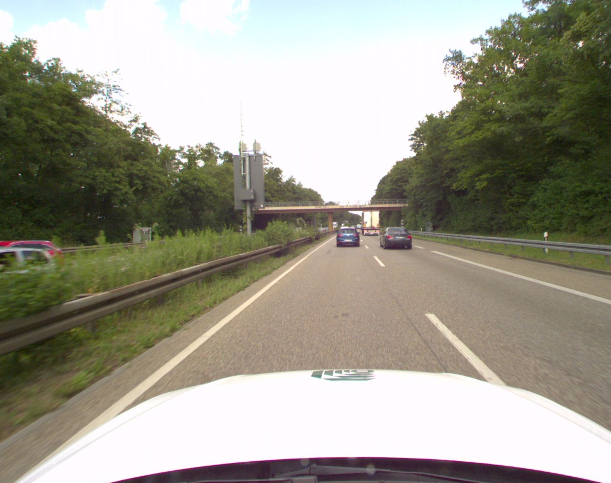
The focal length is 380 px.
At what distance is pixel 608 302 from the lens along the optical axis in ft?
23.1

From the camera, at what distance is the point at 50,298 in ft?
13.0

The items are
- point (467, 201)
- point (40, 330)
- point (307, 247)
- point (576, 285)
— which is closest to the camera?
point (40, 330)

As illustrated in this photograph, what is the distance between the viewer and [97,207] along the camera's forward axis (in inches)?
1328

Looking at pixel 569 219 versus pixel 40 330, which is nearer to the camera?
pixel 40 330

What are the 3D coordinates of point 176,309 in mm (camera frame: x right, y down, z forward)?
(-2252, 1182, 7079)

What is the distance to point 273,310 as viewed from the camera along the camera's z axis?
7172 mm

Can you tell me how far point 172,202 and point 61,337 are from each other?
1636 inches

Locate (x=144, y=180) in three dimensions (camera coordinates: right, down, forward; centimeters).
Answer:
(-1326, -509, 3301)

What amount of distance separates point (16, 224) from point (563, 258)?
30.5 m

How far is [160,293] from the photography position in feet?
21.6

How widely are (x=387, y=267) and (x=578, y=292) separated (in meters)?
6.59

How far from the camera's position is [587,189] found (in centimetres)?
1766

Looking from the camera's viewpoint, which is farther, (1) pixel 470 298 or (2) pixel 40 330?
(1) pixel 470 298

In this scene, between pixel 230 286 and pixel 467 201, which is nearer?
pixel 230 286

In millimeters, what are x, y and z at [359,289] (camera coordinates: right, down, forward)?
(1325, 1139, 9105)

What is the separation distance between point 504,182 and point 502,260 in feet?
42.2

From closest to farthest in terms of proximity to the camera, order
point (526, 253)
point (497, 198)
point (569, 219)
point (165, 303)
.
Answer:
1. point (165, 303)
2. point (526, 253)
3. point (569, 219)
4. point (497, 198)

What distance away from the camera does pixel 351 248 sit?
2624 centimetres

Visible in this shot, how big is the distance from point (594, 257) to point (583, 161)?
472 inches

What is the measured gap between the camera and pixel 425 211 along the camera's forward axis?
180 ft

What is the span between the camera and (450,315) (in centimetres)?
632

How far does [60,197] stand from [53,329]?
102 ft
